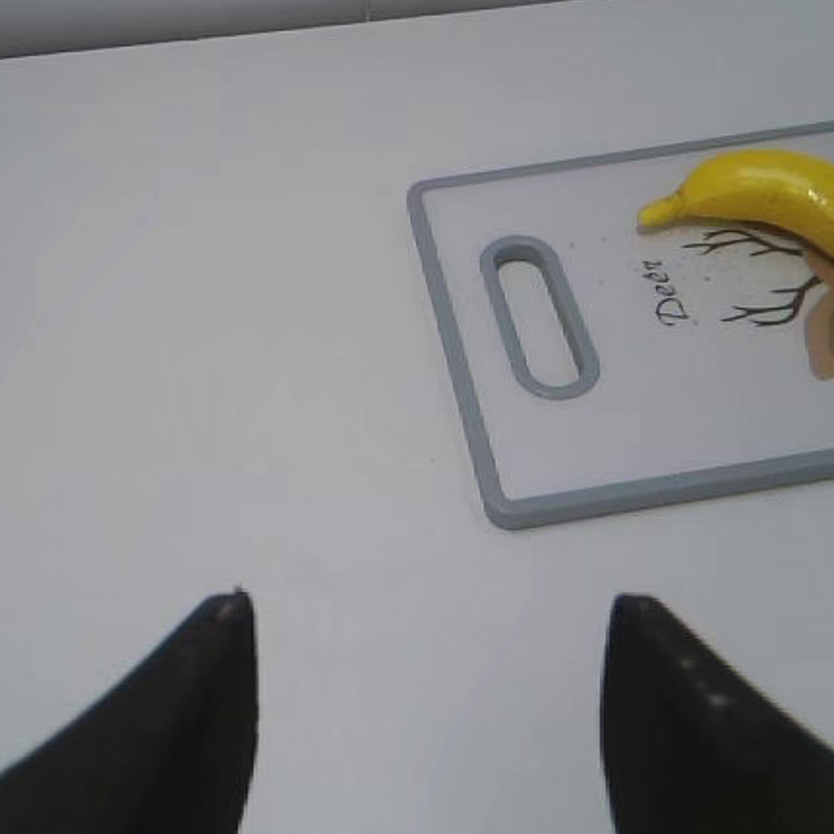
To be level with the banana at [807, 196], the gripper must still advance 37 cm.
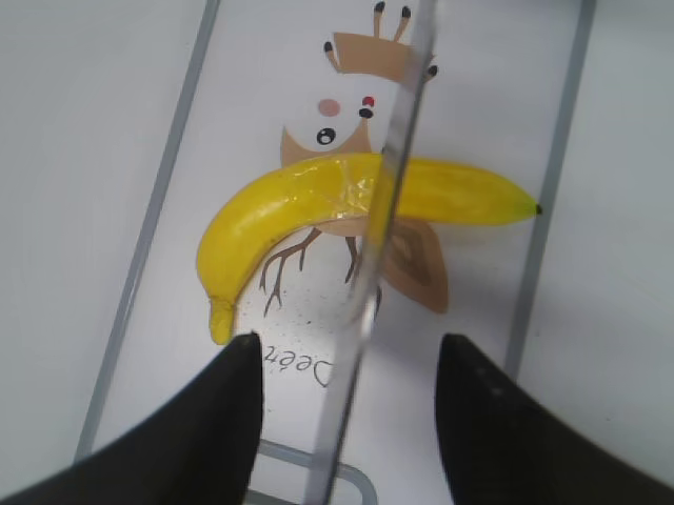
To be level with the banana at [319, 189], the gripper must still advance 15 cm.
